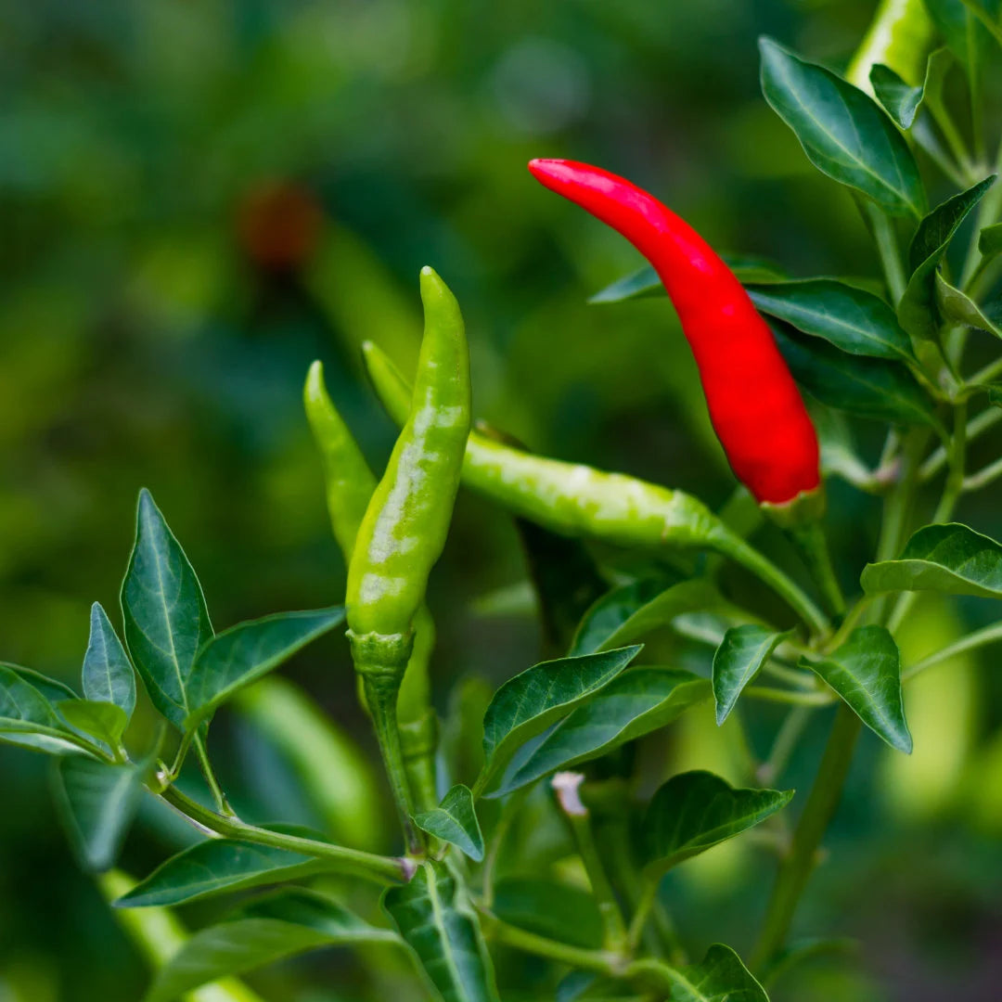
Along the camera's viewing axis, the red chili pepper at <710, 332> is 24.3 cm out.
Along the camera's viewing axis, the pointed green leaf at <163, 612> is 23.6 cm out.
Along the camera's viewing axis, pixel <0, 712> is 21.9 cm out.
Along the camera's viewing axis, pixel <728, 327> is 24.2 cm out.
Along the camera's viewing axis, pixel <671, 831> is 25.2 cm out.
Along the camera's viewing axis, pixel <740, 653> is 23.2 cm out.
